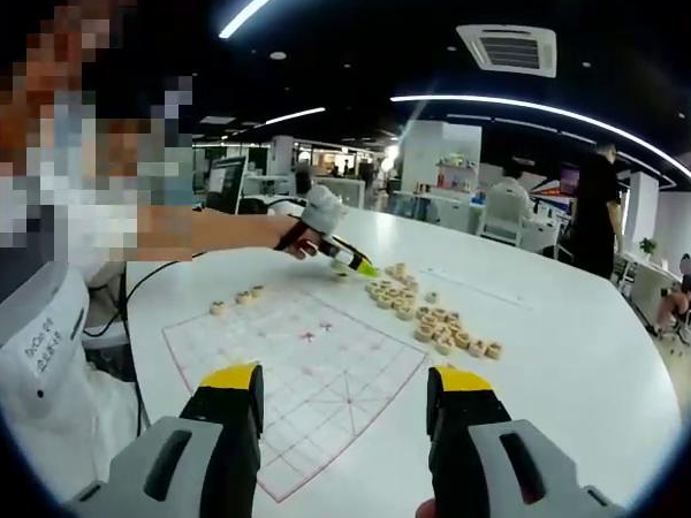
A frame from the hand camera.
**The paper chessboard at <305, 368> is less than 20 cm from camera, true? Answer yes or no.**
no

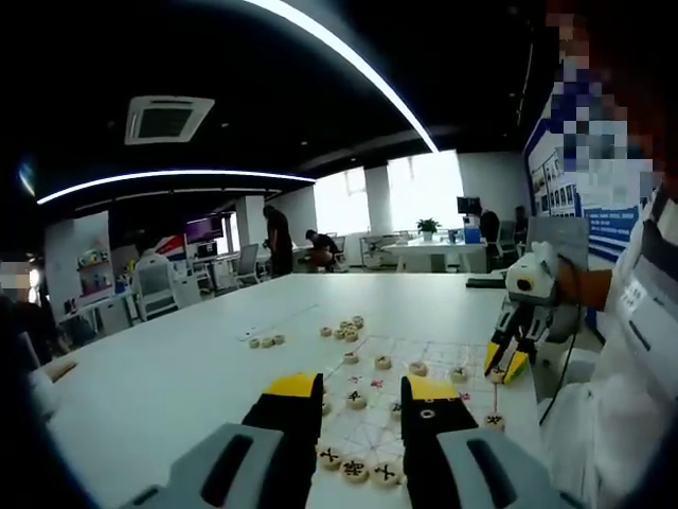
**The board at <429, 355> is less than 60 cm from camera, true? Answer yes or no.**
yes

